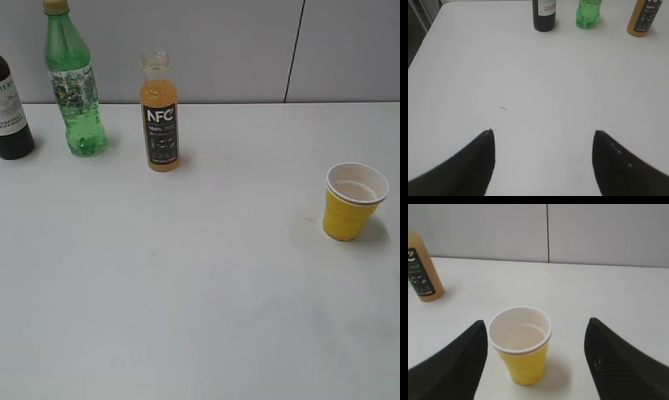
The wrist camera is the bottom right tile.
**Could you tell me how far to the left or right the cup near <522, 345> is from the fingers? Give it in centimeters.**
Left 1.7cm.

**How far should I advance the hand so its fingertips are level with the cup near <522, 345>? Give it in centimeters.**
11.0cm.

